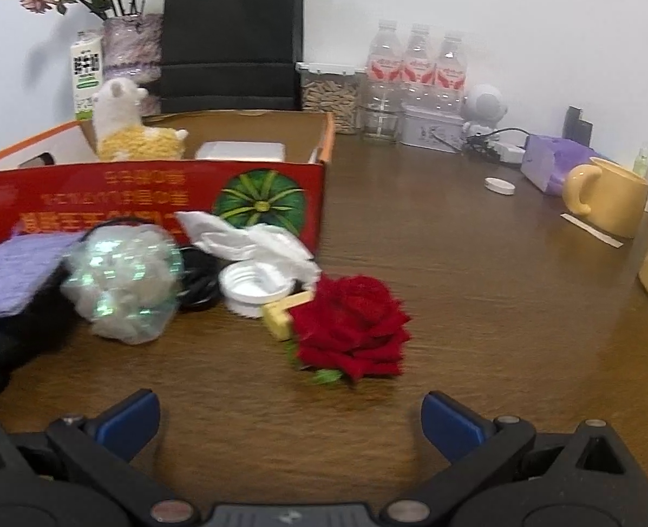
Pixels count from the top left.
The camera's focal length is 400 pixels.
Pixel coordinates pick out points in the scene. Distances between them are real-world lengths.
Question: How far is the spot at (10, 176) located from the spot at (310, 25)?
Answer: about 64.6 centimeters

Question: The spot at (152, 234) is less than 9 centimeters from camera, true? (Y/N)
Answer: N

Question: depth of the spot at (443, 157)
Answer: about 60.4 centimeters

